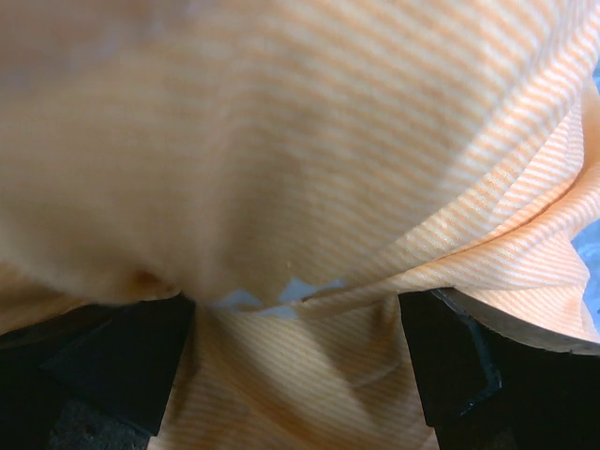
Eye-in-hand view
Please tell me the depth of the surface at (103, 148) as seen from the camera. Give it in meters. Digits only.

0.081

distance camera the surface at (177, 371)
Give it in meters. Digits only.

0.119

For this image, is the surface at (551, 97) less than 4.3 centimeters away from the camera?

no

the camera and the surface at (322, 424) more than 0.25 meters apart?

no

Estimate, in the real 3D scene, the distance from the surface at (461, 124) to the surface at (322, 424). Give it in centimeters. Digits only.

9.8

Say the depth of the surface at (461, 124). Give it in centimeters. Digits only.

9.1

